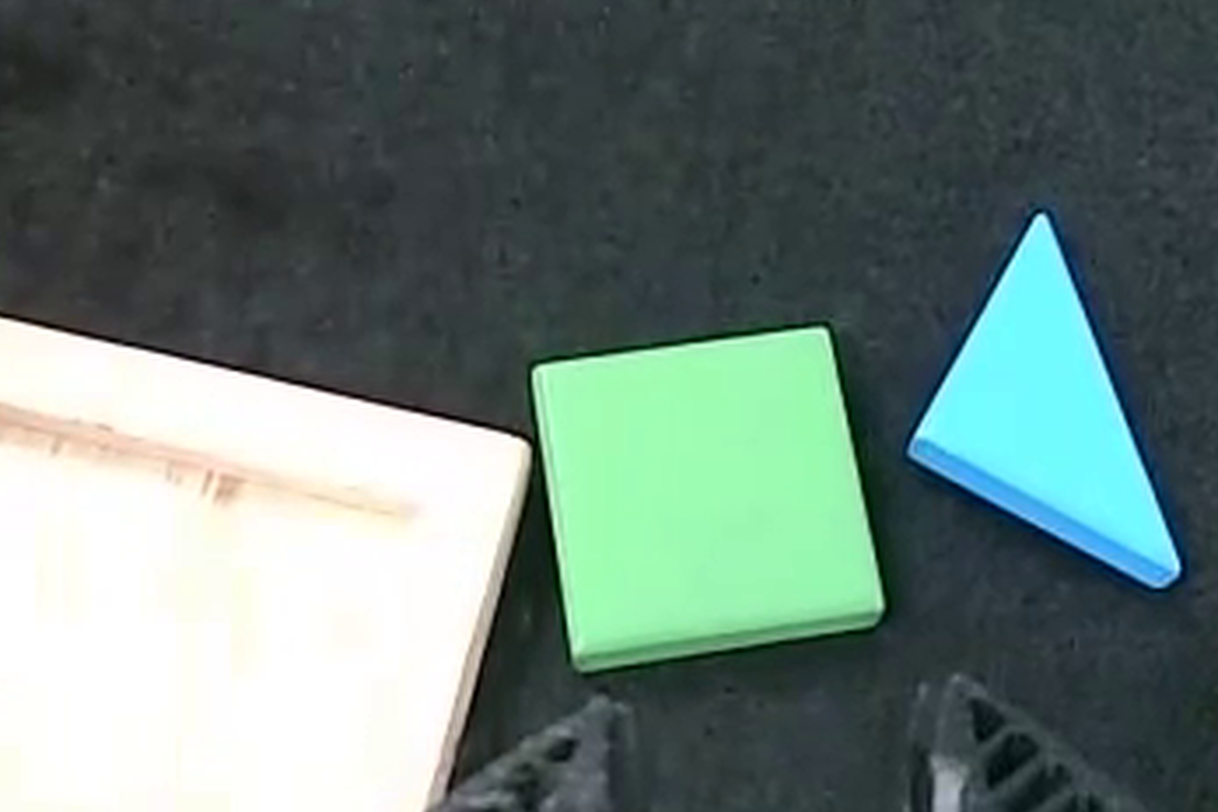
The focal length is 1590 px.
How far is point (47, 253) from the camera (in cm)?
19.5
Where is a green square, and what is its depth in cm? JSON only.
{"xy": [708, 516], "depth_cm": 17.9}
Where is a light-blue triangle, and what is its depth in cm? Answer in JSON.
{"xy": [1027, 428], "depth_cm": 18.5}
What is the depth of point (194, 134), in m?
0.201
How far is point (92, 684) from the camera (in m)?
0.178
